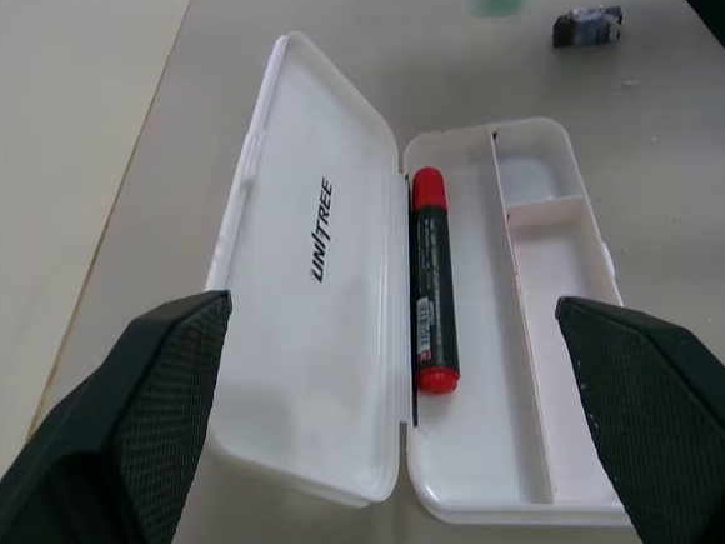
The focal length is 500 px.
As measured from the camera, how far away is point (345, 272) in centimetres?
20.6

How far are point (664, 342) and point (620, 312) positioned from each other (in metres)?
0.015

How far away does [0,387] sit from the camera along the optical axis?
265 millimetres

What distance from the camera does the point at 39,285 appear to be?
0.300 m

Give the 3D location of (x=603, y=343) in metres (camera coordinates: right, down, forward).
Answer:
(0.042, 0.012, 0.086)

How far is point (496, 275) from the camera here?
0.231 metres

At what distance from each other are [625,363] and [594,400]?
14mm

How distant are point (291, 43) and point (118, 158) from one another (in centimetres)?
22.1

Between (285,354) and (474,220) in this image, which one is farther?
(474,220)

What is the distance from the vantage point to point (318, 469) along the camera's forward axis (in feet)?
0.486

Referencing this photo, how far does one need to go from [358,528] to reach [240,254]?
0.369 feet

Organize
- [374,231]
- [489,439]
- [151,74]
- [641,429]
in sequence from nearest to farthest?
[641,429], [489,439], [374,231], [151,74]

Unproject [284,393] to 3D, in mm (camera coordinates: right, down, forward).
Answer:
(-24, 37, 150)

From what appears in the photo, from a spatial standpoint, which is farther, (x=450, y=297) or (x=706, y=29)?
(x=706, y=29)

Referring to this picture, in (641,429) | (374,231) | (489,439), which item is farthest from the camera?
(374,231)

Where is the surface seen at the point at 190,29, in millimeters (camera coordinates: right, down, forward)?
(-172, -243, 491)

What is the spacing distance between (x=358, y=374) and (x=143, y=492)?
127 mm

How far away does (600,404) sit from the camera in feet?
0.282

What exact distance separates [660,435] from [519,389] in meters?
0.134

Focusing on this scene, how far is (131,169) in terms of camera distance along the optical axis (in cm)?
37.2

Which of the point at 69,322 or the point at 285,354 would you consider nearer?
the point at 285,354

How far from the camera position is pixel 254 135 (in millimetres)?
180

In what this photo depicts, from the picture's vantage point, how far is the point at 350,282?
0.206 m
